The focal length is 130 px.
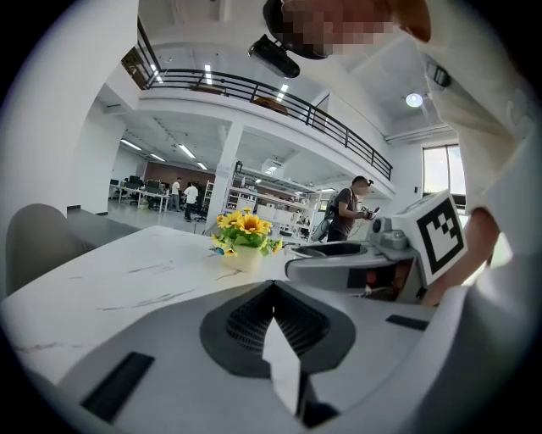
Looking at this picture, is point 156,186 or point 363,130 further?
point 156,186

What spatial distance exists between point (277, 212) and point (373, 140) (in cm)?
438.7

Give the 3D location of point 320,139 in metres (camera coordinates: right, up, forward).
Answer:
(1.057, 1.639, 2.410)

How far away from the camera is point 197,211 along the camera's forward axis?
5520 millimetres

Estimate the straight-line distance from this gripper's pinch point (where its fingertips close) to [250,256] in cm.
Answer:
25.4

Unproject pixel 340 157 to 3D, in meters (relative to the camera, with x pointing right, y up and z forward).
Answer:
(1.643, 1.401, 2.691)

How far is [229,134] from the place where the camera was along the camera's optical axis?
2.016m

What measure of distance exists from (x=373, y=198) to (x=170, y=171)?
8.941m

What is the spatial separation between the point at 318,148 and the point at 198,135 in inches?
128.64

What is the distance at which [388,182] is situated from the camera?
3309 mm

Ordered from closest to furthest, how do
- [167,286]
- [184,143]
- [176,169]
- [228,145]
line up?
[167,286]
[228,145]
[184,143]
[176,169]

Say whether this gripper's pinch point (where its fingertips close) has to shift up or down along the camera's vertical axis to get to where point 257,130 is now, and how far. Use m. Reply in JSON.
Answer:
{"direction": "up", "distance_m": 1.679}

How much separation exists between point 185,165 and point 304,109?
17.746ft

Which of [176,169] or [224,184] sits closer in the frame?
[224,184]

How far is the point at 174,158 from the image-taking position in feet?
15.750

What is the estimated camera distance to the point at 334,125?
282.4cm

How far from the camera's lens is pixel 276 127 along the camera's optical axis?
219.4cm

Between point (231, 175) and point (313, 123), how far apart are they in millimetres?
2424

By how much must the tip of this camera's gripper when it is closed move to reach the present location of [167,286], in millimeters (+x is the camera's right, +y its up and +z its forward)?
(-226, -96, 94)

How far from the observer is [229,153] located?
208.2 centimetres

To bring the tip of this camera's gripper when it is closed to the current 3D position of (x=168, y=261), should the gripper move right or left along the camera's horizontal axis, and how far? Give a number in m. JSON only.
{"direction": "left", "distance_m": 0.293}

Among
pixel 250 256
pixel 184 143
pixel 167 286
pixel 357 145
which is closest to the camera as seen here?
pixel 167 286

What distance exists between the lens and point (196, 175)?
5.328 m

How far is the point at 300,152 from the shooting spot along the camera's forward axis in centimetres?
283.8

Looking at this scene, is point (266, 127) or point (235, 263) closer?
point (235, 263)

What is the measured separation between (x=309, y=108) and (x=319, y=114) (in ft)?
1.386

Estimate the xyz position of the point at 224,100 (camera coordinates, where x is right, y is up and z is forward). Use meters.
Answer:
(-0.850, 2.119, 1.800)
